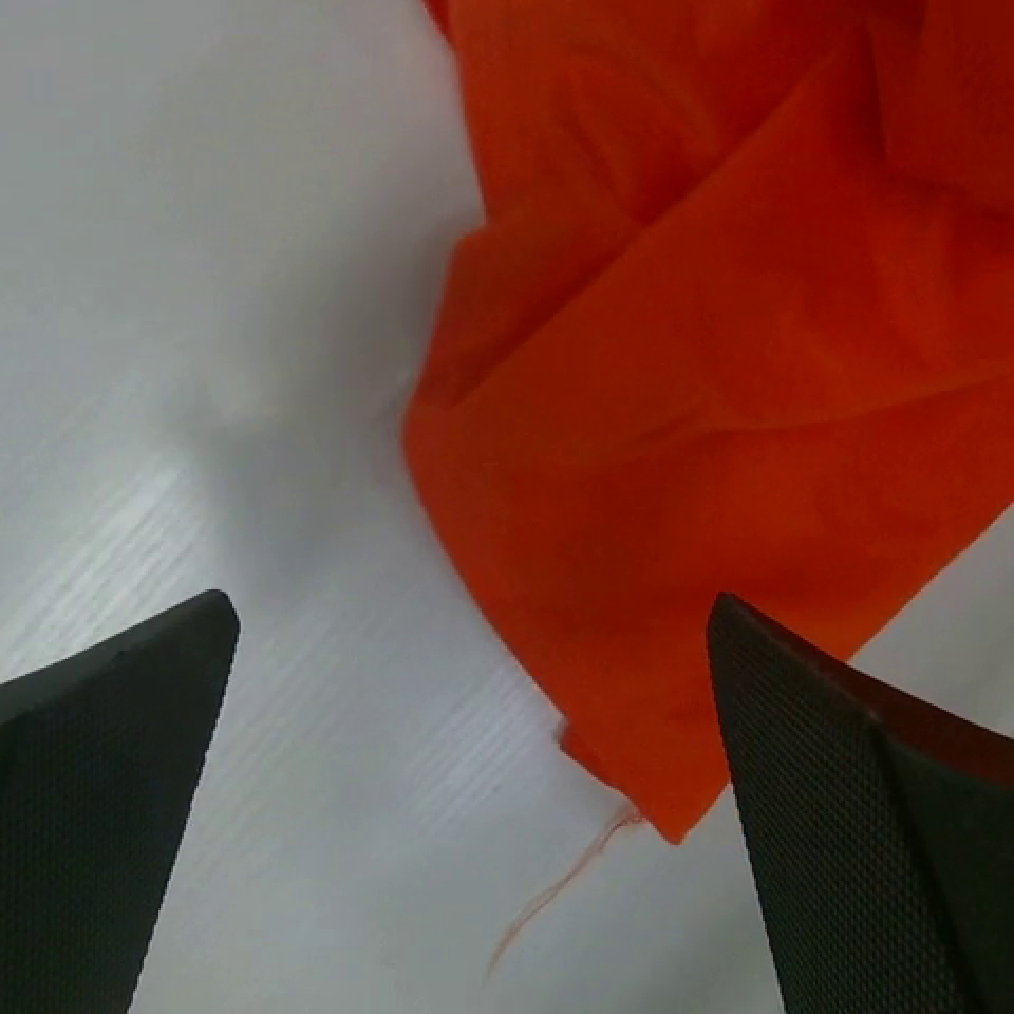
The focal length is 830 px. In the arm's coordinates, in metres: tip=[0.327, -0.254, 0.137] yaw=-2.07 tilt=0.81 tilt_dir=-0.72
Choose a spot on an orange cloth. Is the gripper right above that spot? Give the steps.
Orange cloth: pixel (805, 275)
Where the gripper would land: (395, 527)
Offset right in the picture ≈ 0.133 m
Offset up in the picture ≈ 0.084 m
Picture right, in the arm's axes = (cos(yaw), sin(yaw)) = (cos(-2.07), sin(-2.07)) = (-0.479, -0.878)
Picture up, in the arm's axes = (-sin(yaw), cos(yaw)) = (0.878, -0.479)
Move = offset right × picture right + offset up × picture up = 0.133 × (-0.479, -0.878) + 0.084 × (0.878, -0.479) = (0.010, -0.157) m
Goal = tip + move = (0.327, -0.254) + (0.010, -0.157) = (0.337, -0.411) m
Length of the move = √(0.010² + (-0.157)²) = 0.157 m
Lined up (within 0.02 m)? 0.157 ≥ 0.02, so no
